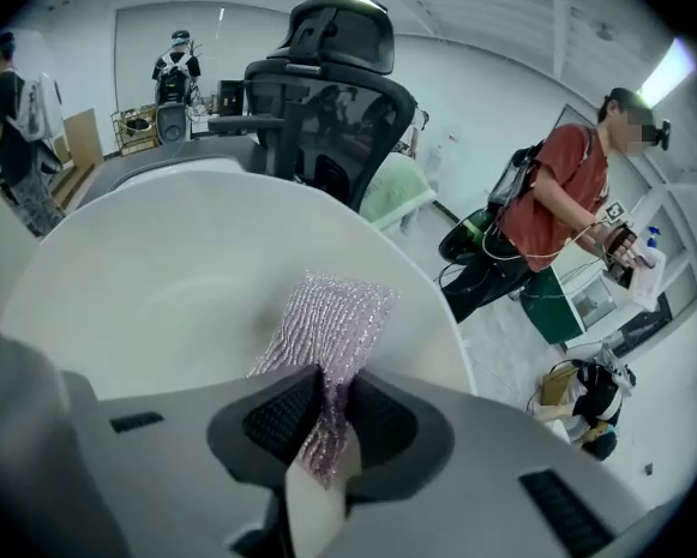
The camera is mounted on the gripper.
**Question:** Depth to the spot at pixel (487, 354), please. Use m. Just the number.
**Answer:** 1.23

**Question:** I'd like the distance from the camera to the spot at pixel (493, 174). Use m. Just the number.
**Answer:** 2.00

**Question:** I need to know: is the spot at pixel (361, 167) over 0.9 m from the camera?
**Answer:** no

**Question:** Which of the spot at pixel (287, 187) or the spot at pixel (457, 203) is the shorter distance from the camera?
**Answer:** spot at pixel (287, 187)

**Question:** How much is the distance from the spot at pixel (287, 187) to the spot at pixel (487, 354) in m? Just the number.
**Answer:** 1.77

**Question:** Checking: how far is the spot at pixel (414, 189) from my camera right now in m? Just the number.
**Answer:** 0.65

**Question:** what is distance of the spot at pixel (498, 330) to the camera
Use m. Just the number.
**Answer:** 1.46

**Question:** What is the Euclidean distance between the spot at pixel (361, 167) and the spot at pixel (498, 330) in m? Just the number.
**Answer:** 1.90

